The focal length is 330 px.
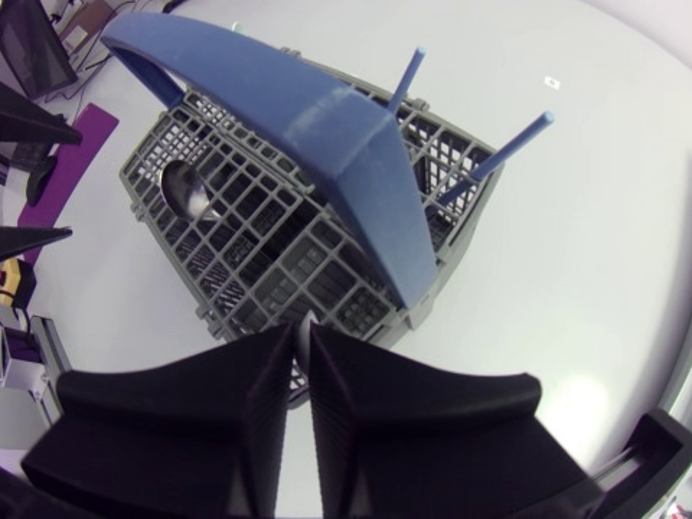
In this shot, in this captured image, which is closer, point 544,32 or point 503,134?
point 503,134

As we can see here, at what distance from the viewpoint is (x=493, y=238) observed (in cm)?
24.2

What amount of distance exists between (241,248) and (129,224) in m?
0.299

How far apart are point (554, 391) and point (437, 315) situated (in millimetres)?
115

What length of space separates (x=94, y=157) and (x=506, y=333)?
0.642 metres

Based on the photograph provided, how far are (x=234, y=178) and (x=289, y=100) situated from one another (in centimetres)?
12.4

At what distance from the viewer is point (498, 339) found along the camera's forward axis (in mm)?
221

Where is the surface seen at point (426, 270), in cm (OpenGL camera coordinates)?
(2.7, -0.4, -10.7)

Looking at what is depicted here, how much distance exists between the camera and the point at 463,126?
0.277 metres

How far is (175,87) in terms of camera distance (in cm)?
19.0

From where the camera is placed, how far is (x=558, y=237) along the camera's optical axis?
0.228 metres

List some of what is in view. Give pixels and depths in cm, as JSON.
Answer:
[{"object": "spoon", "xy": [186, 188], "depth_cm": 15.7}]

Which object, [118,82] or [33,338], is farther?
[118,82]

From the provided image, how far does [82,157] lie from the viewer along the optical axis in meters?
0.446

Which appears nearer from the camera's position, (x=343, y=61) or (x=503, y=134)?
(x=503, y=134)

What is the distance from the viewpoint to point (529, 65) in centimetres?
27.9

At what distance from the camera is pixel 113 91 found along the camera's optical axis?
501mm

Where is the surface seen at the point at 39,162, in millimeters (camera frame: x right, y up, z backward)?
(-679, 214, -469)
